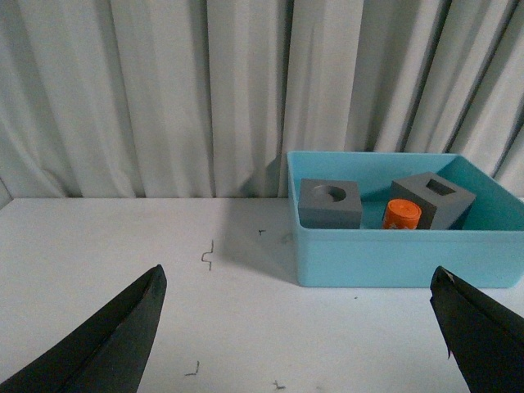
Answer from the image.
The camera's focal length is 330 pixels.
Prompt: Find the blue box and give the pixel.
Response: (393, 258)

